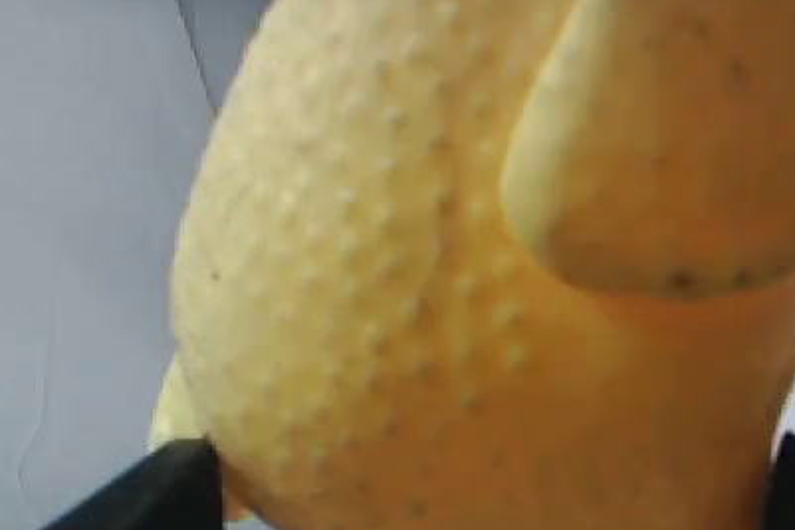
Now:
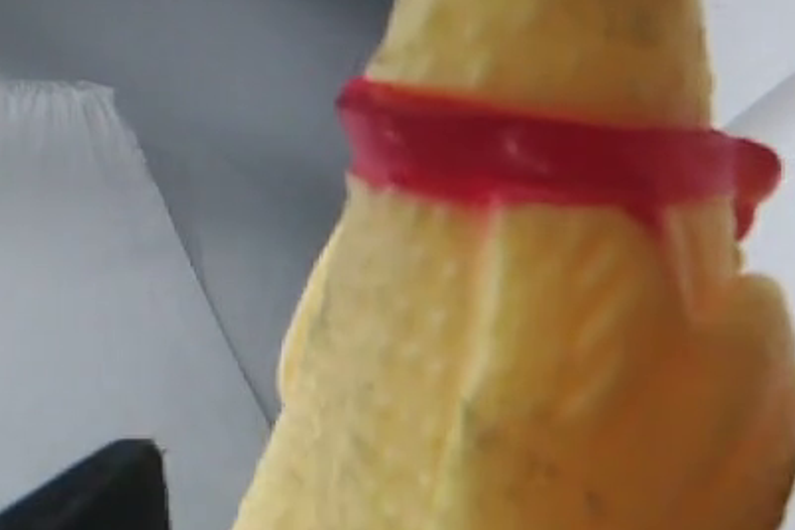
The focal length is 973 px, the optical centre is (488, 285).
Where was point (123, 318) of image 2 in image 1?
[105, 57]
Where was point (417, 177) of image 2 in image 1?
out of view
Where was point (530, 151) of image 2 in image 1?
out of view
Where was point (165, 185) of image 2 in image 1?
out of view
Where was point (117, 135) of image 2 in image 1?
out of view
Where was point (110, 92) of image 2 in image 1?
out of view
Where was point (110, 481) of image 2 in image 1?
on the gripper
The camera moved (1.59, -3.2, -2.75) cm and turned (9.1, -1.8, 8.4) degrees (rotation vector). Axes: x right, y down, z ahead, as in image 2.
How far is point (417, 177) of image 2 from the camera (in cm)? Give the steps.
In image 1: out of view, so can't triangulate
Estimated depth ≈ 8.8 cm
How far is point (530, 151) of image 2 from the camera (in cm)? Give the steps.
In image 1: out of view, so can't triangulate
Estimated depth ≈ 8.5 cm
